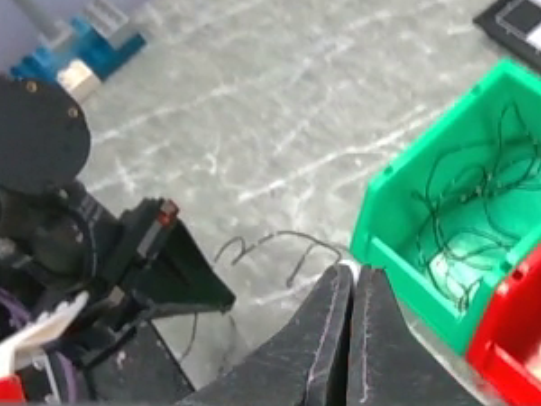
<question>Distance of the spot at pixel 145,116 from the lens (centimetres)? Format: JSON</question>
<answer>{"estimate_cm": 73.3}</answer>
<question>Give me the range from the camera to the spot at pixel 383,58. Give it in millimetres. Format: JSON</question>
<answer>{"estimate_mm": 653}</answer>
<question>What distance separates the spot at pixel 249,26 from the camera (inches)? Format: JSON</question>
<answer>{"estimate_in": 29.3}</answer>
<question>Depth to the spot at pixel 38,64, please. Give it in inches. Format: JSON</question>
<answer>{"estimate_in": 30.4}</answer>
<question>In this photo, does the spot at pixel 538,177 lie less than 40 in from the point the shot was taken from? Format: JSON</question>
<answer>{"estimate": true}</answer>
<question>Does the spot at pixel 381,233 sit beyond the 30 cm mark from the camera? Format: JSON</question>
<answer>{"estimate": true}</answer>
